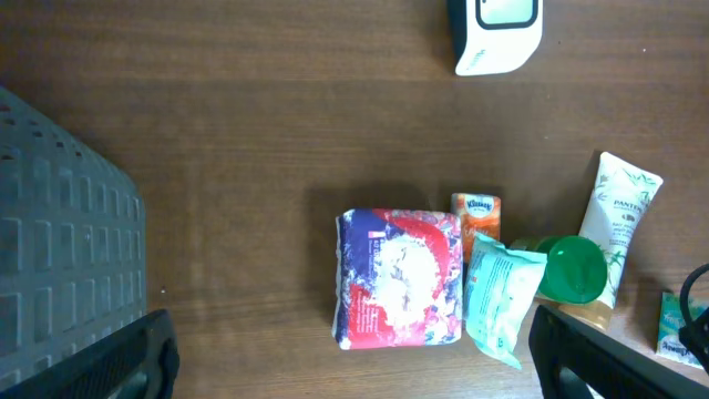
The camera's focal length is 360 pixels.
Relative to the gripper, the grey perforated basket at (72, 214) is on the left.
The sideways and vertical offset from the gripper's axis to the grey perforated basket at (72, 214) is 194 millimeters left and 44 millimeters down.
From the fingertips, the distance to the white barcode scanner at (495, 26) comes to 398 millimeters.
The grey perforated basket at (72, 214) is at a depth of 244 millimeters.
